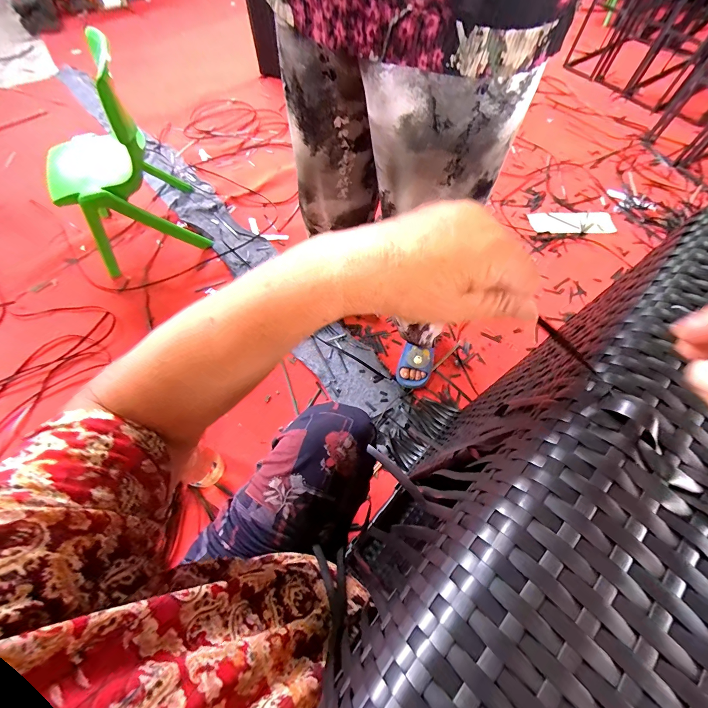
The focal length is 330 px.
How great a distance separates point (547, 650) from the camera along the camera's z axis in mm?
148

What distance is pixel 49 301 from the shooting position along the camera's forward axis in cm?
100.8

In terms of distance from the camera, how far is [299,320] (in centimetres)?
18.9

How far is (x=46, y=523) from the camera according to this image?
0.540 ft

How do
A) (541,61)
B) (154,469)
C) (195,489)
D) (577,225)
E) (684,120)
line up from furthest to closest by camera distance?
(684,120)
(577,225)
(195,489)
(541,61)
(154,469)

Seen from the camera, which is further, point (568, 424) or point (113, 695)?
point (568, 424)

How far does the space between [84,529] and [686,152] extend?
2.105m

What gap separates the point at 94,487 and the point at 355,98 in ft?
1.697

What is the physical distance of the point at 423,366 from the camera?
91.3cm

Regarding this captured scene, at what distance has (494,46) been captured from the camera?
0.325m

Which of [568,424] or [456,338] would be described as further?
[456,338]

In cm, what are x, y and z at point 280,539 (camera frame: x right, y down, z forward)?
(-8.1, 20.5, 36.0)

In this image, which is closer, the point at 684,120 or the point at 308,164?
the point at 308,164

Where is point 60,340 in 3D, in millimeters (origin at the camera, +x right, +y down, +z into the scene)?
(-862, -40, 954)

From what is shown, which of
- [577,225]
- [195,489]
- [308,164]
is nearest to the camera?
[308,164]

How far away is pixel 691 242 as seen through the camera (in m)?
0.270

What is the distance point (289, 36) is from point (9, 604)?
54.9cm

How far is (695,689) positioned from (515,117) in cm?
52.6

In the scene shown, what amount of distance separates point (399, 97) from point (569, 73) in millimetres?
2035

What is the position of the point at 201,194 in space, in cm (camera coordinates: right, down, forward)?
(-58.6, -61.3, 125.4)

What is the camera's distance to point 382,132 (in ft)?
1.291

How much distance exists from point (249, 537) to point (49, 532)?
0.774ft

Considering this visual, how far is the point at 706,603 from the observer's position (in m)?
0.158
